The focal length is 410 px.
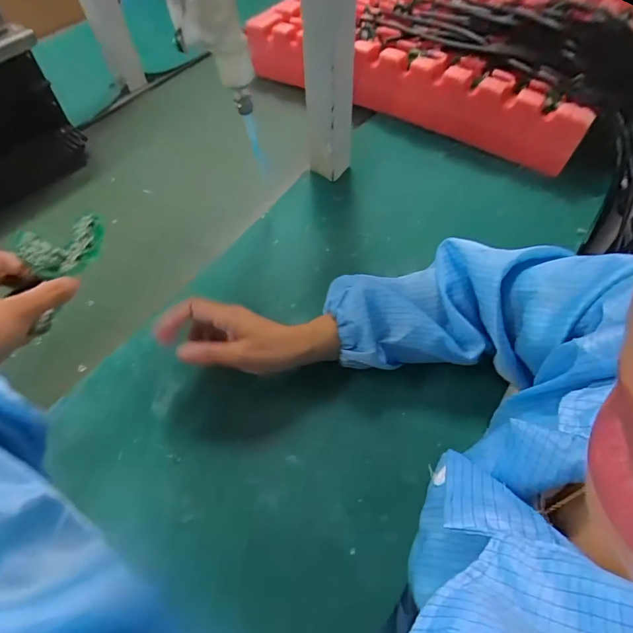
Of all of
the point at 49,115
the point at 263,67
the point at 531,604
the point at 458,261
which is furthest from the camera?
the point at 263,67

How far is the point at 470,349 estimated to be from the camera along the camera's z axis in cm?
35.4

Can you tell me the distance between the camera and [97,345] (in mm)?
596

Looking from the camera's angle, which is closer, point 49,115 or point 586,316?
point 586,316

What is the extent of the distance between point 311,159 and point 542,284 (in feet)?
1.125

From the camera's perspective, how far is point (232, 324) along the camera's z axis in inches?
13.82

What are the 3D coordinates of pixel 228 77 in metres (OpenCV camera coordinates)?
(-0.084, -0.229, 0.388)

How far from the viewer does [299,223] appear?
0.511 m

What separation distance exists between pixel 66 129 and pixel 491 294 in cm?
64.2

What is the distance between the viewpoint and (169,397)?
1.293 feet

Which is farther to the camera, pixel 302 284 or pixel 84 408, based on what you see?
pixel 302 284

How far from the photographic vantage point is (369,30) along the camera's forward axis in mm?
636

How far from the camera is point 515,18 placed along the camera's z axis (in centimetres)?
63.0

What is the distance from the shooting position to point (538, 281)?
1.040 feet

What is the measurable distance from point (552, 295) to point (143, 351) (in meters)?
0.376

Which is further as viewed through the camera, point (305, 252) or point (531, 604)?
point (305, 252)

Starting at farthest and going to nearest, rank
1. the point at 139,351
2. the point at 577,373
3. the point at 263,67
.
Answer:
the point at 263,67 > the point at 139,351 > the point at 577,373

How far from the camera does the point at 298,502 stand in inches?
13.41

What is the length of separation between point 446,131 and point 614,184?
0.230 metres

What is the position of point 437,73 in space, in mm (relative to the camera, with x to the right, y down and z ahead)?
(173, -349, 582)

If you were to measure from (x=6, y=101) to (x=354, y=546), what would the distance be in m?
0.678

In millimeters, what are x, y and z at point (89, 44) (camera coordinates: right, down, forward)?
(-503, -603, 898)

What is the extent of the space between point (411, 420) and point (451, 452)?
100 mm
